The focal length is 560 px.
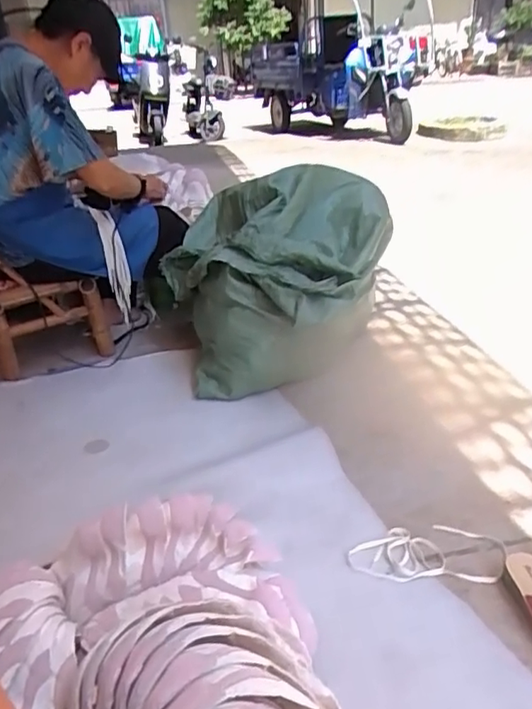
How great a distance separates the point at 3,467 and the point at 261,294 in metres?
0.655

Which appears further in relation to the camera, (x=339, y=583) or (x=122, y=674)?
(x=339, y=583)

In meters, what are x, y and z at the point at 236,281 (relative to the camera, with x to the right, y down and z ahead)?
(-0.064, -0.160, 1.227)

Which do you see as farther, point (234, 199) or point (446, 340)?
point (446, 340)

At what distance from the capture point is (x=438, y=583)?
87.3cm

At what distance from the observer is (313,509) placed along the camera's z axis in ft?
3.281

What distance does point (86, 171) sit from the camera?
119.9 cm

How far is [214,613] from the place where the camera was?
57.5 centimetres

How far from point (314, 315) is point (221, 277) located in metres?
0.223

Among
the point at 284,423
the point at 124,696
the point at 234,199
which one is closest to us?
the point at 124,696

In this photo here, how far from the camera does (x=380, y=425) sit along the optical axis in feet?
3.935

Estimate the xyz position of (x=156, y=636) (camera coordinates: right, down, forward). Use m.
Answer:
(-0.108, 0.278, 0.553)

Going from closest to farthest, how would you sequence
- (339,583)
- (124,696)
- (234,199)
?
(124,696)
(339,583)
(234,199)

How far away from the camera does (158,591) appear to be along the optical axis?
28.89 inches

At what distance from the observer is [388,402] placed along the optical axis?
4.059 ft

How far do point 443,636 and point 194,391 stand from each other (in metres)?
0.757

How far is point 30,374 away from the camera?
1452 millimetres

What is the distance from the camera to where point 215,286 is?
127.3 cm

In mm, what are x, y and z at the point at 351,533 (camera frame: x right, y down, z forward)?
(147, 306, 958)

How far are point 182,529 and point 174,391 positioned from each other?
0.643 metres

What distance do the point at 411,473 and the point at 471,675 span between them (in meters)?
0.394

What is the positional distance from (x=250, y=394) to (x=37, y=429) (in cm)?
49.7
